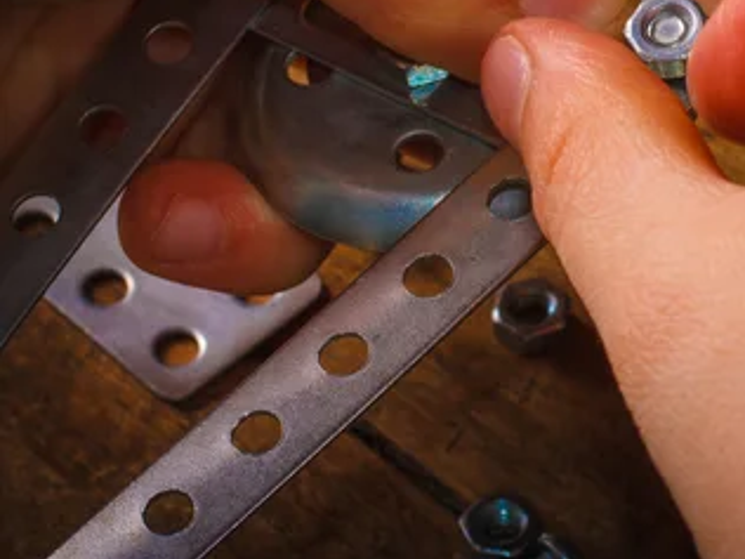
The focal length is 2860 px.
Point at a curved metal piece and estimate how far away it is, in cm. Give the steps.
Location: (350, 152)
Edges: (241, 116), (451, 189)
Size in the image = sqrt((451 - 241)^2 + (189 - 116)^2) = 222 px
Actual size: about 2.6 cm
Depth = focal length * actual size / size in the image = 2860 * 2.6 / 222 = 33.5 cm
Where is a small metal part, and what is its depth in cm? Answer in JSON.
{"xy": [307, 390], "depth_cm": 31.3}
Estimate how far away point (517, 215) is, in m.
0.32
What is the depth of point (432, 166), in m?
0.33
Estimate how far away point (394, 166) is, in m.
0.33
